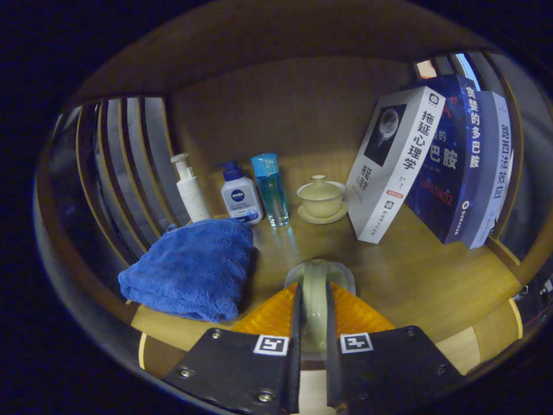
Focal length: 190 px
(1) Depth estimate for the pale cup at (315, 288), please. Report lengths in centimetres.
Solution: Roughly 12.6 centimetres.
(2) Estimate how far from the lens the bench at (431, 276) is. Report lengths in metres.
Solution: About 0.146 metres.
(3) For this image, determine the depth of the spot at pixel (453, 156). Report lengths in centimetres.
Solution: Maybe 14.0 centimetres.
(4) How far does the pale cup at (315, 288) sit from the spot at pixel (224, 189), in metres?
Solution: approx 0.258 metres
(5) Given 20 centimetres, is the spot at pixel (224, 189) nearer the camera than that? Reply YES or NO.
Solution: NO
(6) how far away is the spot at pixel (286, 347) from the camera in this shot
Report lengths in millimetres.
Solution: Estimated at 55 millimetres.
